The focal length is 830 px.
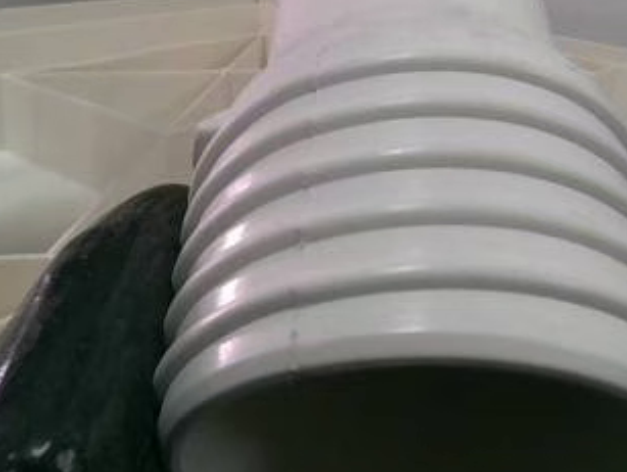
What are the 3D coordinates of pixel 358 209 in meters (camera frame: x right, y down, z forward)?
(0.003, -0.002, 0.061)

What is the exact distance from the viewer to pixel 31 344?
67 mm

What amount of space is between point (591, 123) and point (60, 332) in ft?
0.155

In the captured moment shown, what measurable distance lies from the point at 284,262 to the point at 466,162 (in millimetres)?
16

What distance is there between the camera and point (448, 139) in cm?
6.3

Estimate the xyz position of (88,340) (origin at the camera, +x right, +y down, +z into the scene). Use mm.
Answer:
(-18, 8, 68)

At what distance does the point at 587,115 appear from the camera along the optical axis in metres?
0.070

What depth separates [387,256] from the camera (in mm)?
59

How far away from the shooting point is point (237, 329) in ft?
0.209

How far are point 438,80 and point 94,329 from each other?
34 mm

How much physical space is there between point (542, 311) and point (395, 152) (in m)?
0.016

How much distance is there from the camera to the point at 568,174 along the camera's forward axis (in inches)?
2.51

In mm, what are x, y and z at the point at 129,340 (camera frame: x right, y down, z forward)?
(-15, 8, 69)

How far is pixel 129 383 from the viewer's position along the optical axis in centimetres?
6.7

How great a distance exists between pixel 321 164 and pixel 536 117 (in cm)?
1.8

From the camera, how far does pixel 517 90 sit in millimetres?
67

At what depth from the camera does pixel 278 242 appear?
0.209 feet
